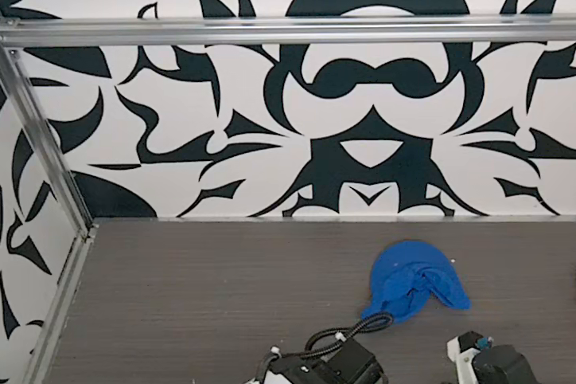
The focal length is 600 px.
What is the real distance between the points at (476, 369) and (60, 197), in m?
0.90
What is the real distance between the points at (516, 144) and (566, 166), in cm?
12.0
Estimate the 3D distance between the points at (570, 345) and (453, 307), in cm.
20.9
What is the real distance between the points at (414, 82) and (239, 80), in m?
0.31
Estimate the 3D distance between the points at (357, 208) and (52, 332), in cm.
63.8
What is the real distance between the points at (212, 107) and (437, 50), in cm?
40.9
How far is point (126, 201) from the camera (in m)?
1.25
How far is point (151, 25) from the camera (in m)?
0.96
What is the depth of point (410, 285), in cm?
107.3
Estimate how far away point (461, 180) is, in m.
1.23
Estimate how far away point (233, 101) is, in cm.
108.3
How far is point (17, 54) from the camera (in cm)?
99.0
